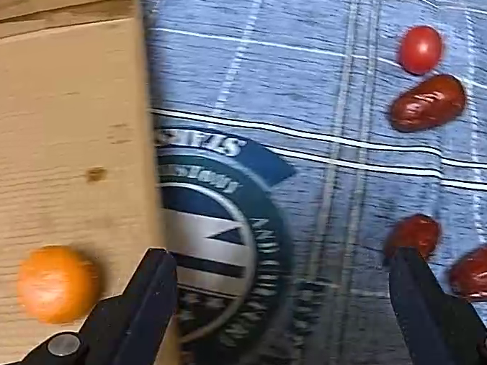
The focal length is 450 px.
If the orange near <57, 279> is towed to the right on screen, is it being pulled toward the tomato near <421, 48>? yes
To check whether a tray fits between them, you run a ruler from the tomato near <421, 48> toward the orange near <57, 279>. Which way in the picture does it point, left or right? left
